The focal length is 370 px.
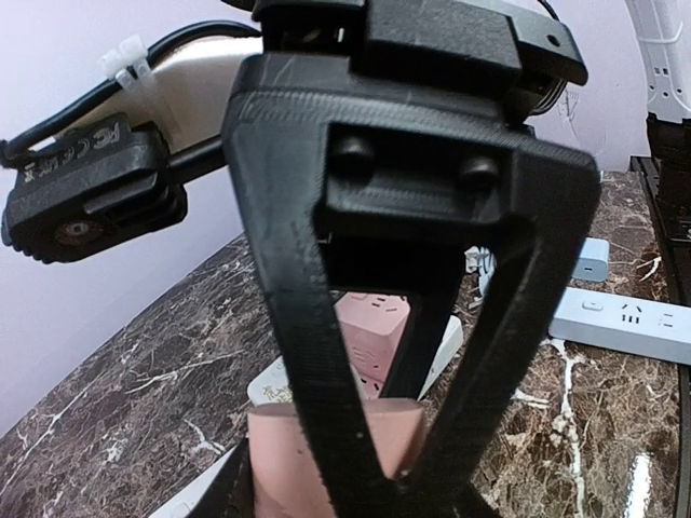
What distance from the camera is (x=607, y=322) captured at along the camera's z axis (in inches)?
9.51

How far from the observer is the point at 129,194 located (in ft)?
0.260

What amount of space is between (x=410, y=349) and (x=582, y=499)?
7.45 inches

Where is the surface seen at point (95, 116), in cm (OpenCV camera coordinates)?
(-6.1, -3.7, 7.6)

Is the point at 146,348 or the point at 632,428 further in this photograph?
the point at 146,348

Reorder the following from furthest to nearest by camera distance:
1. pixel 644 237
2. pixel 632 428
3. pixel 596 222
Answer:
pixel 596 222
pixel 644 237
pixel 632 428

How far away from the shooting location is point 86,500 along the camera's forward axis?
0.256 metres

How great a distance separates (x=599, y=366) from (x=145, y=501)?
0.404 m

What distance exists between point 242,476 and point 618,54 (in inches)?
29.62

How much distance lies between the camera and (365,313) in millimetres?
257

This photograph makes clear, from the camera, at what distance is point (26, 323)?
0.426 meters

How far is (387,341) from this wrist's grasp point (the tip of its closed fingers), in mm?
146

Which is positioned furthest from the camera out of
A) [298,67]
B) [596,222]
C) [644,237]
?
[596,222]

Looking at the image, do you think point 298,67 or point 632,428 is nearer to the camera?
point 298,67

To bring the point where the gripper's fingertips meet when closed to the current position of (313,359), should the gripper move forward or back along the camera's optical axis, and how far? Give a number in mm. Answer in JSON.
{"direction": "back", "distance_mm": 39}

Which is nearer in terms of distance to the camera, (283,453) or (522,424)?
(283,453)

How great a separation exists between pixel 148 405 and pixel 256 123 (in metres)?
0.415

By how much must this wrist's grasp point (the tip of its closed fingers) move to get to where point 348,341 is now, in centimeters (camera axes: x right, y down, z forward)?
(0.6, 0.5, 17.4)

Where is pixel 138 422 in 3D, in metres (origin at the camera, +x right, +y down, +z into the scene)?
(-0.217, 0.178, 0.341)

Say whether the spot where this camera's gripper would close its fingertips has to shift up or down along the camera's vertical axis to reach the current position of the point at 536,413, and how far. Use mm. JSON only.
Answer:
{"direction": "down", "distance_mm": 60}

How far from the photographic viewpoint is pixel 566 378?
0.246 m

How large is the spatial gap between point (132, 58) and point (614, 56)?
0.724 m

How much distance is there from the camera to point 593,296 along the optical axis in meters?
0.269

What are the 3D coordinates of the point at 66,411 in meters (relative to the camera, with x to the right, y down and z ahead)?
(-0.369, 0.206, 0.383)

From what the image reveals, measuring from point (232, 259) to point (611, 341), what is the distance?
0.567 m

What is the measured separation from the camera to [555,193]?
5.3cm

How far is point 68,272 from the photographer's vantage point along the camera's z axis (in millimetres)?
481
